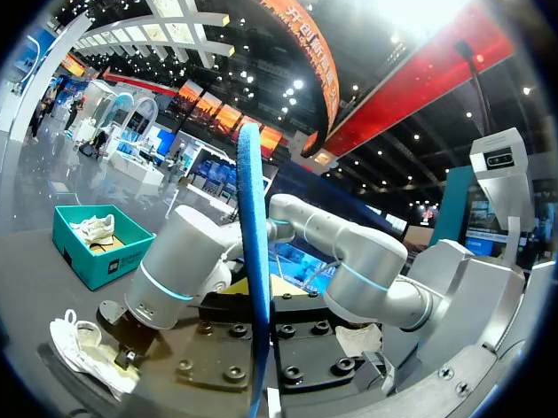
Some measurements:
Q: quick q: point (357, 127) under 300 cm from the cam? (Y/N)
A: N.
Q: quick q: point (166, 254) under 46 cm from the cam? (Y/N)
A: Y.
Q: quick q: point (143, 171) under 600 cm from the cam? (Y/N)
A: Y.
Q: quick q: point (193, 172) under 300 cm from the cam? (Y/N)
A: N.
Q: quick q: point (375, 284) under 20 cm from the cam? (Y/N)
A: N.
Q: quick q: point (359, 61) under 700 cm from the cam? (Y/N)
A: Y.
